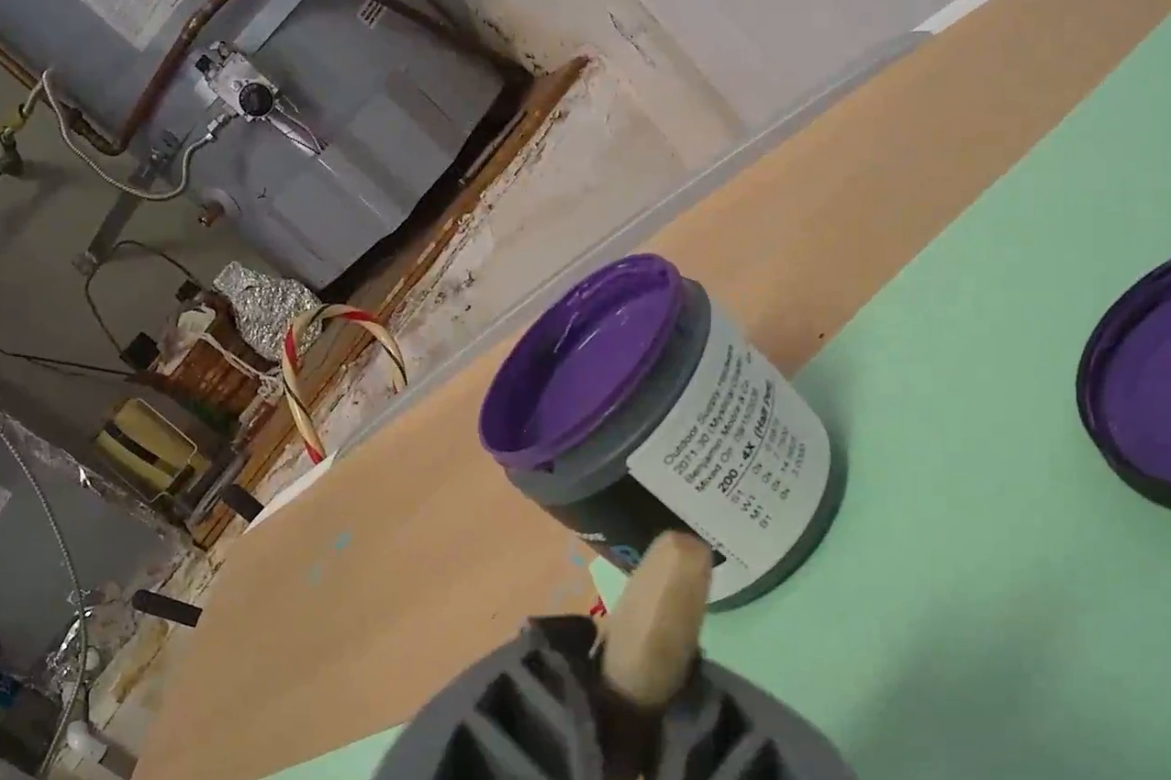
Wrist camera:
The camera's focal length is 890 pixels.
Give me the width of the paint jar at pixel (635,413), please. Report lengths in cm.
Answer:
A grasp on the paint jar at pixel (635,413) requires a jaw opening of about 6.6 centimetres.
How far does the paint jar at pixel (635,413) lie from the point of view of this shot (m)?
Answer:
The range from the camera to the paint jar at pixel (635,413) is 0.208 metres.
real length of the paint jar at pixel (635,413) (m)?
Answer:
The object referred to as the paint jar at pixel (635,413) is roughly 0.103 metres long.
